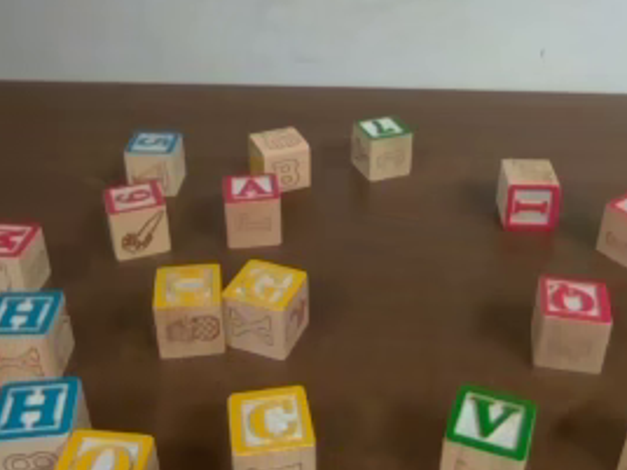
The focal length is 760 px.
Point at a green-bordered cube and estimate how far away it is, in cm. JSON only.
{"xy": [492, 419], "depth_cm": 28.4}
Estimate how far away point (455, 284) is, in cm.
40.6
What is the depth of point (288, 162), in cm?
47.3
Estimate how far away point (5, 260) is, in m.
0.367
